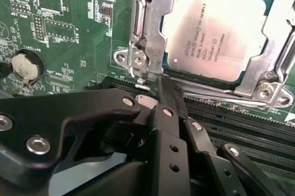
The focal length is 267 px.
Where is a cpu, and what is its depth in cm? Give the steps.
Location: (218, 31)
Opposite edges: (166, 22), (263, 45)
Size in pixels = sqrt((263 - 166)^2 + (45 - 22)^2) = 100 px
Physical size: about 4.7 cm
Depth = focal length * physical size / size in pixels = 267 * 4.7 / 100 = 12.5 cm
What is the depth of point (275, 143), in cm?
16.0
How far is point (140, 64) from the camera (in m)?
0.151
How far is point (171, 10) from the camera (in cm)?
12.7
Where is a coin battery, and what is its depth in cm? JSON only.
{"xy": [28, 67], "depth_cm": 17.8}
